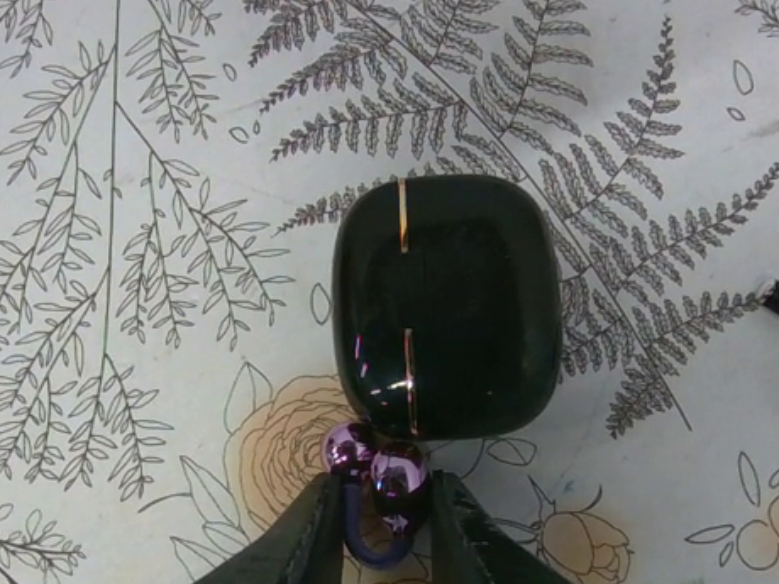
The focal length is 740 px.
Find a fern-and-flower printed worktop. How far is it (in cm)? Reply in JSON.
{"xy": [2, 241], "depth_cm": 17.1}
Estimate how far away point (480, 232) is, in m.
0.143
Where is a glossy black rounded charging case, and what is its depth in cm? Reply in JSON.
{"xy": [447, 307], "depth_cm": 13.8}
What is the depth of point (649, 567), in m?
0.149
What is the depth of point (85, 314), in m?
0.167
